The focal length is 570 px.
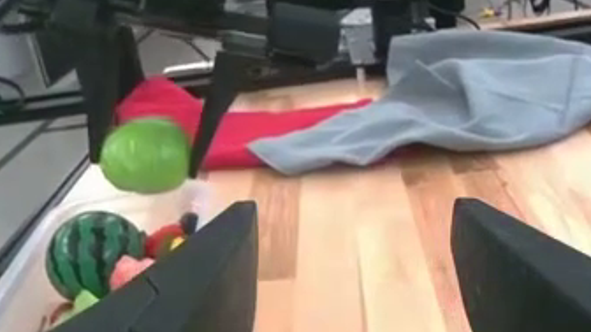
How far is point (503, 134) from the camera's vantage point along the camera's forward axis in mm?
506

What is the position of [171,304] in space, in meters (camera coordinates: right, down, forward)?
(-0.014, 0.016, 0.068)

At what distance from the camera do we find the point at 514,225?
9.3cm

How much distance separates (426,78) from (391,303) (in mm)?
317

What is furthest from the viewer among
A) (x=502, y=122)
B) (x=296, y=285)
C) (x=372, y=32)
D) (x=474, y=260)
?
(x=372, y=32)

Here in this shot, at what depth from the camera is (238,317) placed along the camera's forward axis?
0.288ft

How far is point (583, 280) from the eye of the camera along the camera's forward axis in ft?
0.237

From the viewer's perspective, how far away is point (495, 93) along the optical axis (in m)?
0.552

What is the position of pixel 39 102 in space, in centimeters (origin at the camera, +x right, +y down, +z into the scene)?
(-35.9, -8.9, 80.0)

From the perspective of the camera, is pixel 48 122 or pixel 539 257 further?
pixel 48 122

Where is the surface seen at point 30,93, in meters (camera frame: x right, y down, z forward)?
(-0.382, -0.105, 0.823)

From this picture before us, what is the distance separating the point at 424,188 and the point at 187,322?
420 millimetres

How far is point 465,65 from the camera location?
60.2 cm

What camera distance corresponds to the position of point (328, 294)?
1.221 feet

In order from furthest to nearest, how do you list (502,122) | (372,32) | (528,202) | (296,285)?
(372,32) → (502,122) → (528,202) → (296,285)

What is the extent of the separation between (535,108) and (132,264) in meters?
0.387

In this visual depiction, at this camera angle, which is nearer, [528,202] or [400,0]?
[528,202]

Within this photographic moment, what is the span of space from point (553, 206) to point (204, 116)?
0.266m

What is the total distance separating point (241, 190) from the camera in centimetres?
51.5

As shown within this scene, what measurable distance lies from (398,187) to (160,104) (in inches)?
13.22

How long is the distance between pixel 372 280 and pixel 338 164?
6.80 inches

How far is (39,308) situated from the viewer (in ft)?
1.327
